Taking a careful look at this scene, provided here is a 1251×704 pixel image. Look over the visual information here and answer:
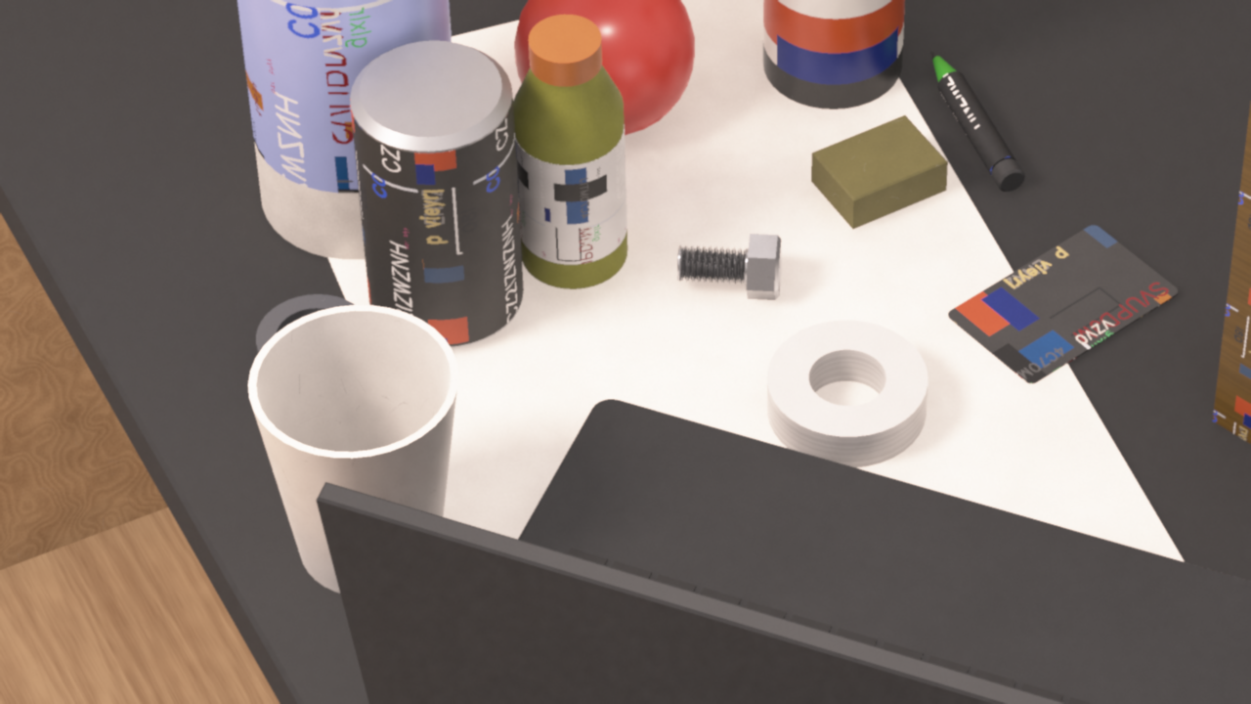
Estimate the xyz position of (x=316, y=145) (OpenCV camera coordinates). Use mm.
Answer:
(-130, -87, 1720)

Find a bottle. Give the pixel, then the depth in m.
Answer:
(570,157), 1.695 m

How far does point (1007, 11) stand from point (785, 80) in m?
0.12

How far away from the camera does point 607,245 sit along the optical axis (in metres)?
1.74

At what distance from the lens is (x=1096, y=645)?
1.59 metres

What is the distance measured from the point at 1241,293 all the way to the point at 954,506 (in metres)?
0.14

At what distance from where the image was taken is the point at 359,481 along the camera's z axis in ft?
5.15

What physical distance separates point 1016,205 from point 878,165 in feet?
0.21

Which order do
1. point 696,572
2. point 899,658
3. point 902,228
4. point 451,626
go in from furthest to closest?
point 902,228 > point 696,572 > point 451,626 > point 899,658

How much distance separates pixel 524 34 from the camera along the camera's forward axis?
5.854ft

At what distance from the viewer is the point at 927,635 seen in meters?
1.60

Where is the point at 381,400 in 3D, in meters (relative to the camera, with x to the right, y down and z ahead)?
(-0.098, 0.019, 1.640)

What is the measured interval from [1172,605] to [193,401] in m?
0.42

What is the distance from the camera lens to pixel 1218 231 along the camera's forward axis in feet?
5.80

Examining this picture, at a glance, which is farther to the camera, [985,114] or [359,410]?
[985,114]

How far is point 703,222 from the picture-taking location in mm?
1778

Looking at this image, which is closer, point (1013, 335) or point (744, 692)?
point (744, 692)

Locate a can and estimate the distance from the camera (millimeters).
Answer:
(439, 188), 1656 millimeters

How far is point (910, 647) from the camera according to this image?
159.4 cm
